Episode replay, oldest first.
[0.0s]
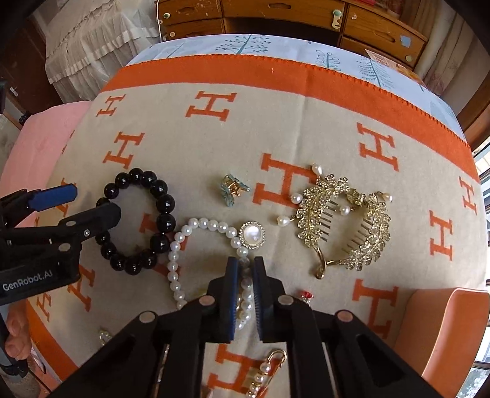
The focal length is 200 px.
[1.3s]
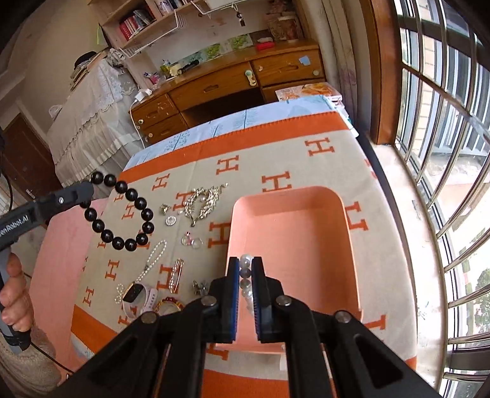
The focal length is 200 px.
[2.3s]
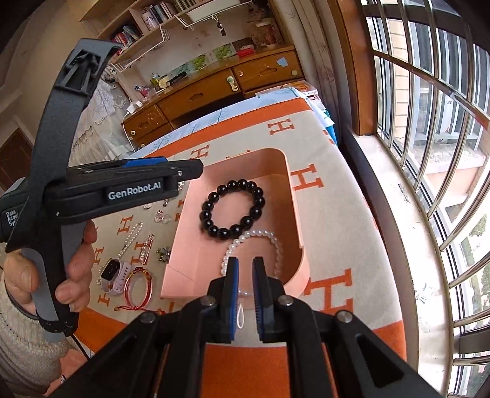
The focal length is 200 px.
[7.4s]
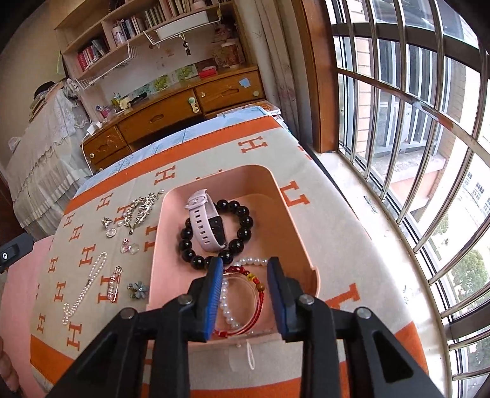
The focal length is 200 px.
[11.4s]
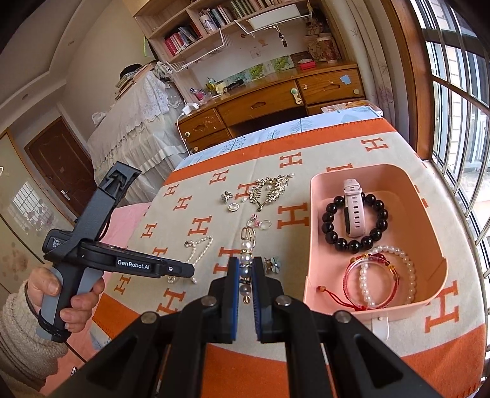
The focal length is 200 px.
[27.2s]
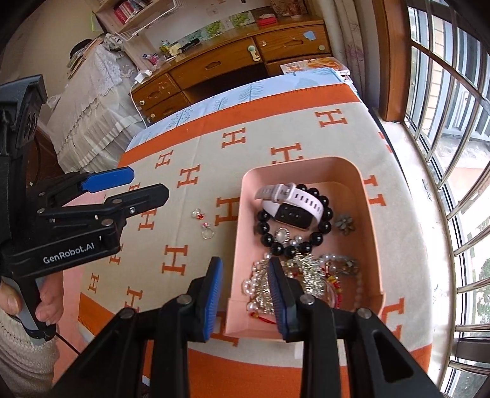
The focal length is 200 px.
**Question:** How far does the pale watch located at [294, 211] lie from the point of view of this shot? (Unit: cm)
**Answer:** 21.3 centimetres

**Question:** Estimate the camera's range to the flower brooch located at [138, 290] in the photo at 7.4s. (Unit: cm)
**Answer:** 17.9 centimetres

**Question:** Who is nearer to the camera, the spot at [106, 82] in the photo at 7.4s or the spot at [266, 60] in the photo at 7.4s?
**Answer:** the spot at [266, 60] in the photo at 7.4s

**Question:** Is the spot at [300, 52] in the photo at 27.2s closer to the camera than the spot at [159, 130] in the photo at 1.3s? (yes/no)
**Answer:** yes

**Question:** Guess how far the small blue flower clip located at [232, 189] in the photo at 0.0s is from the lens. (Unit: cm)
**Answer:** 13.5 centimetres

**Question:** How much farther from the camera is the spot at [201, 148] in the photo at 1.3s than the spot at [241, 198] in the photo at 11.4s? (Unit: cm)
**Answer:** 9.2 centimetres

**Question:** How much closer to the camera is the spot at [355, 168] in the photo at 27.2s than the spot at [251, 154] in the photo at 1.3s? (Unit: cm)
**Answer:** 19.4 centimetres

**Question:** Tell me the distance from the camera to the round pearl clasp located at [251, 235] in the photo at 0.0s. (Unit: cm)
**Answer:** 13.2 centimetres

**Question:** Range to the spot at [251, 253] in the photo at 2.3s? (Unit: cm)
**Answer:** 20.1 centimetres

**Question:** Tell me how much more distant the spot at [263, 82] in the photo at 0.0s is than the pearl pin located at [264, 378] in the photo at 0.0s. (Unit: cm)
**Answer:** 9.8 centimetres

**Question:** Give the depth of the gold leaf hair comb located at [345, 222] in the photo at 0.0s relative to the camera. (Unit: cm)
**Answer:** 13.0 centimetres

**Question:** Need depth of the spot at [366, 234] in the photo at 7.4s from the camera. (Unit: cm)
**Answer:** 17.1 centimetres

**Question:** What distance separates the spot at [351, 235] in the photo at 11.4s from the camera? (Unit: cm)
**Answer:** 18.4 centimetres

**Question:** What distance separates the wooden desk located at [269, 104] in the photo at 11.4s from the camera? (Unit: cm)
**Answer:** 97.7 centimetres

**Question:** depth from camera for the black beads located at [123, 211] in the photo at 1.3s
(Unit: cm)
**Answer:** 41.8 centimetres

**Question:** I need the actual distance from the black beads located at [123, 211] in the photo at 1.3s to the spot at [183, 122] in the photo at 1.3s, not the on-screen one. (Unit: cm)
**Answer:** 84.4 centimetres

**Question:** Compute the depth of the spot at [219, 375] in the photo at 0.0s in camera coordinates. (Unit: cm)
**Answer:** 9.7 centimetres

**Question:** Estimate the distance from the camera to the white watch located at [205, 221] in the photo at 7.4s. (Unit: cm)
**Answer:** 16.9 centimetres

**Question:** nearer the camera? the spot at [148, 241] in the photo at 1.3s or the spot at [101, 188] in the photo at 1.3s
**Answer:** the spot at [148, 241] in the photo at 1.3s

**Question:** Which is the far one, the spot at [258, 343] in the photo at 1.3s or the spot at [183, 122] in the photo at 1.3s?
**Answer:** the spot at [183, 122] in the photo at 1.3s

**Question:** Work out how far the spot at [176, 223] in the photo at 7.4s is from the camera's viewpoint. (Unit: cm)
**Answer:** 22.5 centimetres

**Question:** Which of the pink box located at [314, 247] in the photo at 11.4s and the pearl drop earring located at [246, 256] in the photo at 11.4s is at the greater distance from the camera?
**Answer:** the pink box

